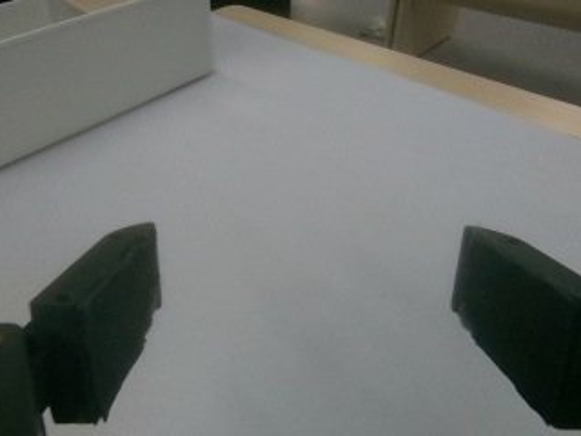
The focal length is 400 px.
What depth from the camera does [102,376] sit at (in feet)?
0.221

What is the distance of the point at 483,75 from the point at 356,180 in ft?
6.001

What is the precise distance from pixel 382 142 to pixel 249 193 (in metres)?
0.124

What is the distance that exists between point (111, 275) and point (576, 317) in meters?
0.081

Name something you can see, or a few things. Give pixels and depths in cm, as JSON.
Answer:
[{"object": "bin", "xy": [40, 82], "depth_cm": 30.6}]

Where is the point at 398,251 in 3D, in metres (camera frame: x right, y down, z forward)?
(0.069, 0.021, 0.256)

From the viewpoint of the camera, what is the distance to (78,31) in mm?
308

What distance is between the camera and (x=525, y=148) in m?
0.330

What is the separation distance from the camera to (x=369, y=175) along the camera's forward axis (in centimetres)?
30.7

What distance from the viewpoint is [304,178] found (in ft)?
1.001

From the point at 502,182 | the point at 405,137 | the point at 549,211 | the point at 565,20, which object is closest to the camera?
the point at 549,211

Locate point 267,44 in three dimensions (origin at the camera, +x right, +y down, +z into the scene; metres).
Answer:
(-0.028, -0.214, 0.484)

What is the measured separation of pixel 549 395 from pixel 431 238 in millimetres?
196

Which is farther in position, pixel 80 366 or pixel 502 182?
pixel 502 182

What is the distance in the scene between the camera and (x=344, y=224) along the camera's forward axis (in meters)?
0.273

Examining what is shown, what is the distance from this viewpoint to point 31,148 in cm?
32.7

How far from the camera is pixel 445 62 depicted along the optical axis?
6.287ft

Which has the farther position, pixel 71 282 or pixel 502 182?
pixel 502 182
